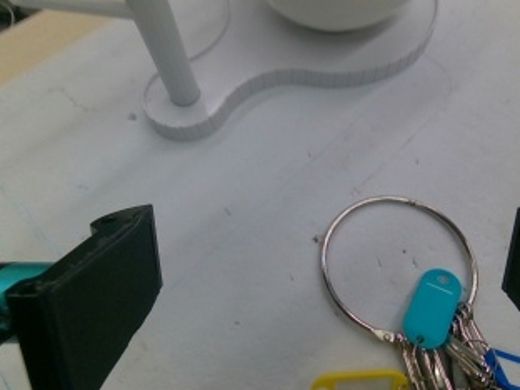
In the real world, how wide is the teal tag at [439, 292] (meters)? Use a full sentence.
The width across the teal tag at [439, 292] works out to 0.021 meters.
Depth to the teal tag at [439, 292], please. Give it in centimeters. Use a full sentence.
From where the picture was taken, the teal tag at [439, 292] is about 19.7 centimeters away.
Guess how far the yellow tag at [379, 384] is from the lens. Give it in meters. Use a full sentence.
The yellow tag at [379, 384] is at a depth of 0.182 meters.
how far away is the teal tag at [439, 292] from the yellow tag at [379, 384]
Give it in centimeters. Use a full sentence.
distance from the yellow tag at [379, 384] to the teal tag at [439, 292] is roughly 5.8 centimeters
